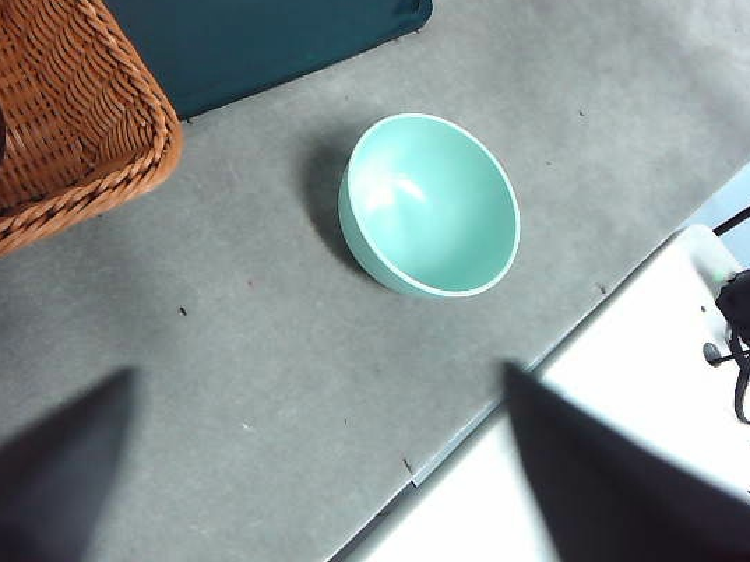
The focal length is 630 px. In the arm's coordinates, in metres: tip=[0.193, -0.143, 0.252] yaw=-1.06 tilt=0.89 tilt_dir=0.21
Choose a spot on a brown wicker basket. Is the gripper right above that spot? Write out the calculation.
Brown wicker basket: at (94, 136)
Where the gripper would land: (166, 489)
Offset right in the picture ≈ -0.061 m
Offset up in the picture ≈ 0.177 m
Picture right, in the arm's axes = (cos(yaw), sin(yaw)) = (cos(-1.06), sin(-1.06)) = (0.489, -0.872)
Picture up, in the arm's axes = (-sin(yaw), cos(yaw)) = (0.872, 0.489)
Move = offset right × picture right + offset up × picture up = -0.061 × (0.489, -0.872) + 0.177 × (0.872, 0.489) = (0.125, 0.140) m
New position = tip + move = (0.193, -0.143) + (0.125, 0.140) = (0.318, -0.003) m
Length of the move = √(0.125² + 0.140²) = 0.188 m
Lined up (within 0.02 m)? 0.188 ≥ 0.02, so no
